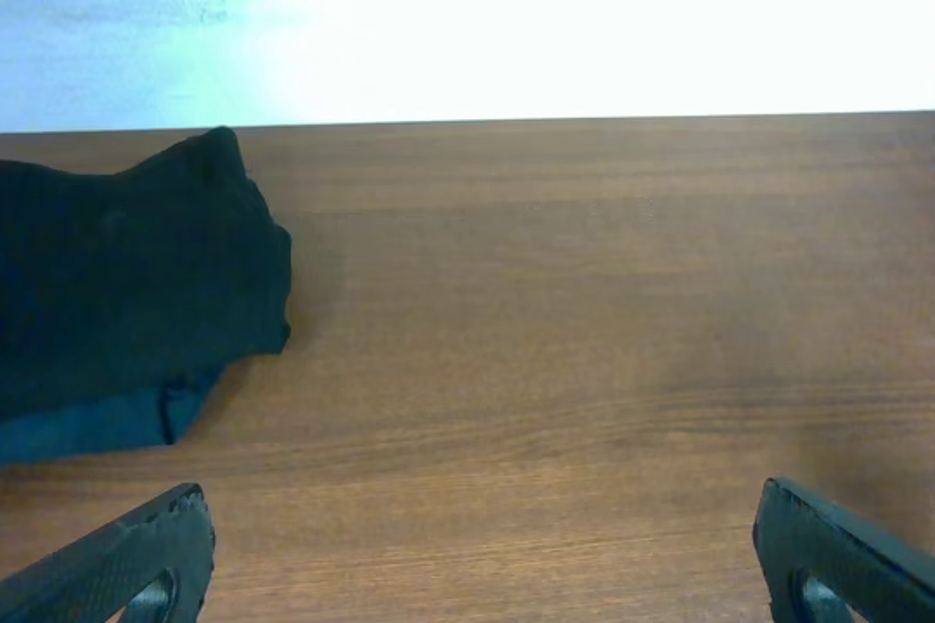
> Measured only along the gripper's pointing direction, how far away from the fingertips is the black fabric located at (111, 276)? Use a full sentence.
The forward offset of the black fabric located at (111, 276) from the gripper's fingertips along the tool axis is 31.7 centimetres.
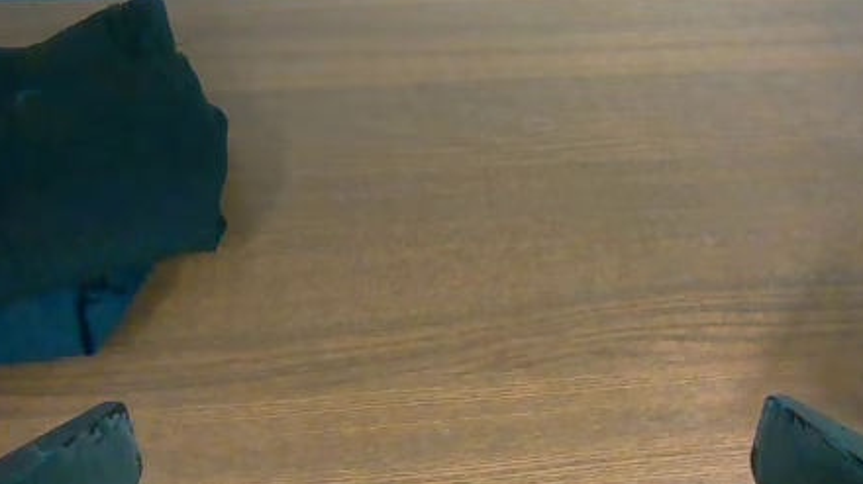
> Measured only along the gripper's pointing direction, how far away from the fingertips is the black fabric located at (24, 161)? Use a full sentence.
The forward offset of the black fabric located at (24, 161) from the gripper's fingertips along the tool axis is 31.8 centimetres.
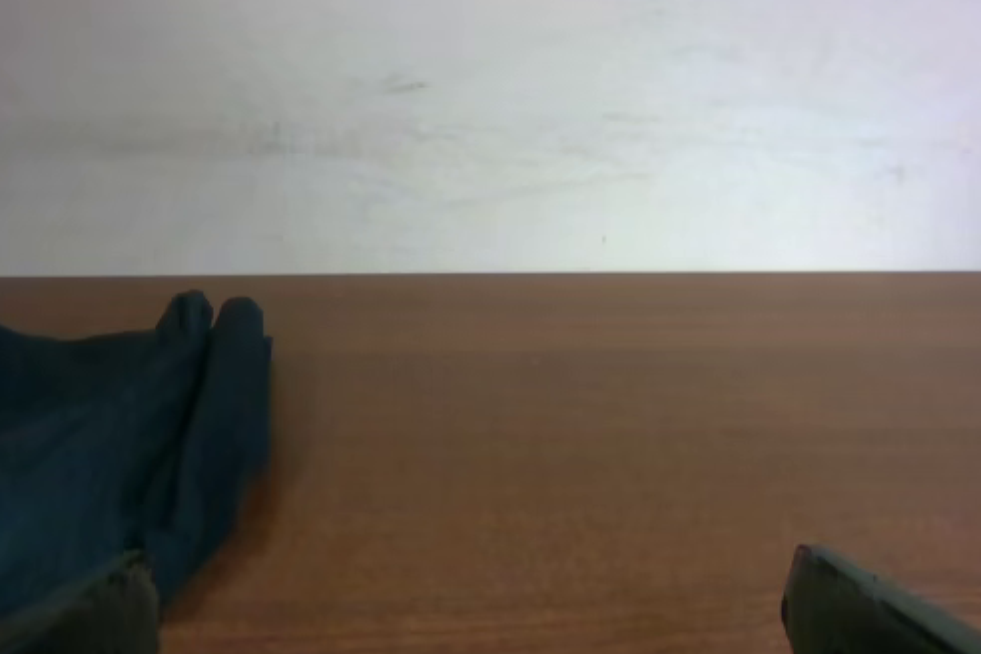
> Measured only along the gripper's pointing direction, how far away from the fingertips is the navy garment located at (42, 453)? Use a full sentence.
The forward offset of the navy garment located at (42, 453) from the gripper's fingertips along the tool axis is 18.1 centimetres.
